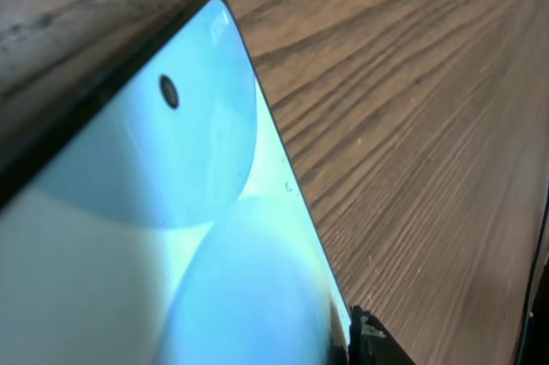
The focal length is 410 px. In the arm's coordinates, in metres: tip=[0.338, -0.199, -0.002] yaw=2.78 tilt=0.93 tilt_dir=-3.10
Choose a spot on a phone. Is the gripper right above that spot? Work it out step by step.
Phone: pixel (135, 295)
Spot straight below the gripper: (309, 331)
Offset right in the picture ≈ -0.041 m
Offset up in the picture ≈ 0.022 m
Picture right, in the arm's axes = (cos(yaw), sin(yaw)) = (cos(2.78), sin(2.78)) = (-0.935, 0.354)
Picture up, in the arm's axes = (-sin(yaw), cos(yaw)) = (-0.354, -0.935)
Move = offset right · picture right + offset up · picture up = -0.041 · (-0.935, 0.354) + 0.022 · (-0.354, -0.935) = (0.031, -0.035) m
Target = tip + move = (0.338, -0.199) + (0.031, -0.035) = (0.369, -0.234) m
Length of the move = √(0.031² + (-0.035)²) = 0.047 m
Lined up (within 0.02 m)? 0.047 ≥ 0.02, so no
